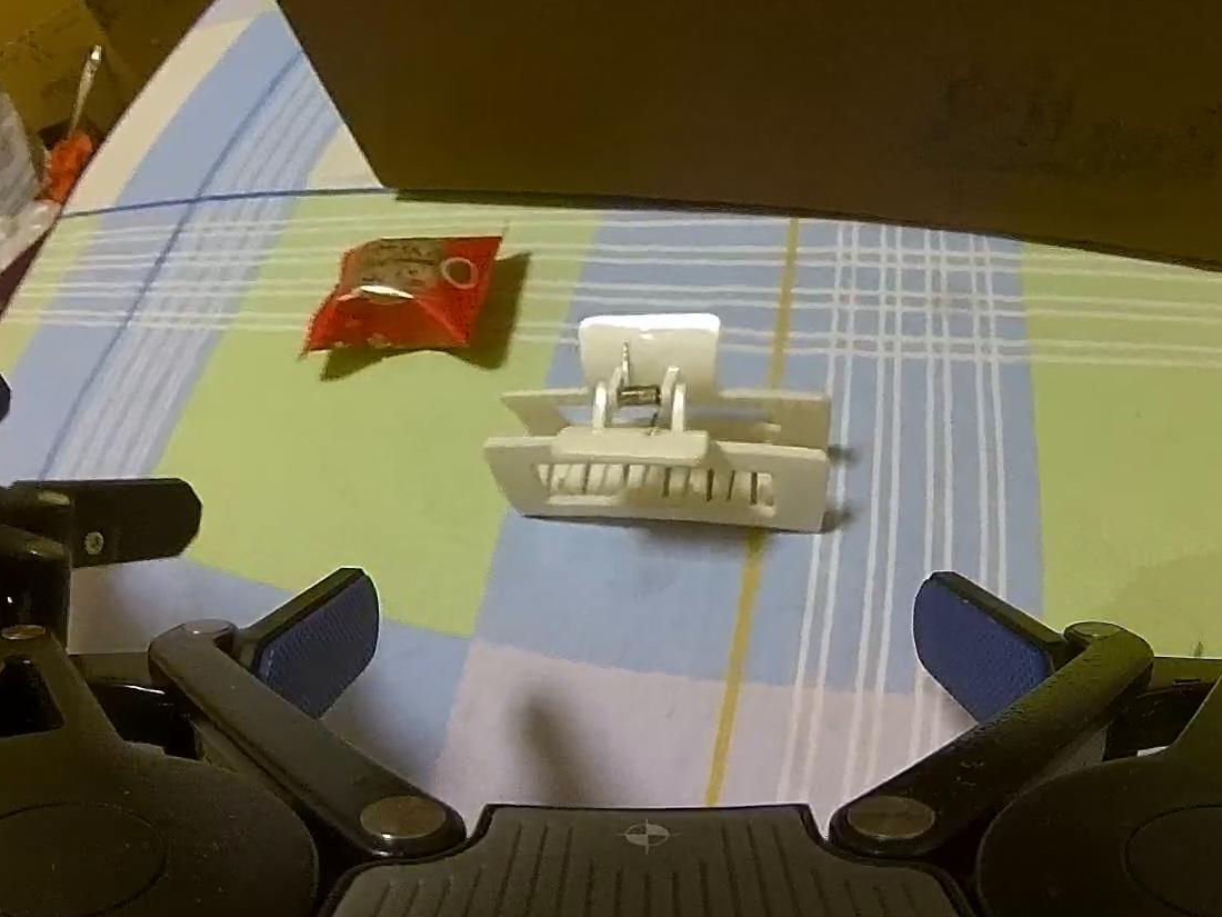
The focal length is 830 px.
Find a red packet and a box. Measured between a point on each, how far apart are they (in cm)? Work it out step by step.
Red packet: pixel (403, 289), depth ≈ 25.7 cm
Box: pixel (910, 28), depth ≈ 19.4 cm
Offset across the image ≈ 15.8 cm
Depth offset = 25.7 - 19.4 = 6.3 cm
Distance = sqrt(offset across the image^2 + depth offset^2) = sqrt(15.8^2 + 6.3^2) = 17.0 cm
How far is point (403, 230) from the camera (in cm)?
31.1
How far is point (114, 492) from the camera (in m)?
0.152
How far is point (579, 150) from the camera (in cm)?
27.3
